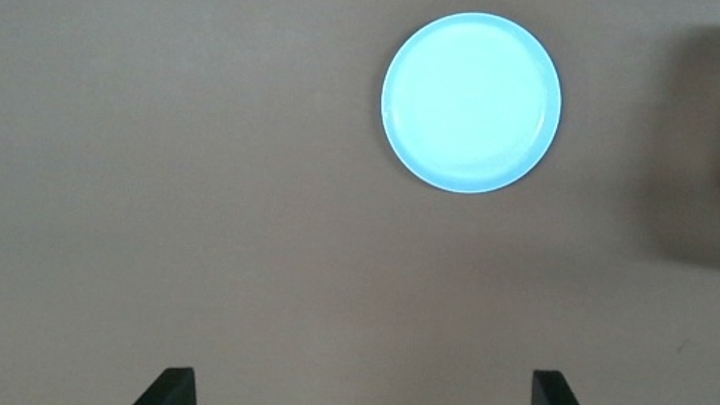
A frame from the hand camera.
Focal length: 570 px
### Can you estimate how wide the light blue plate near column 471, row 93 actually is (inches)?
7.4

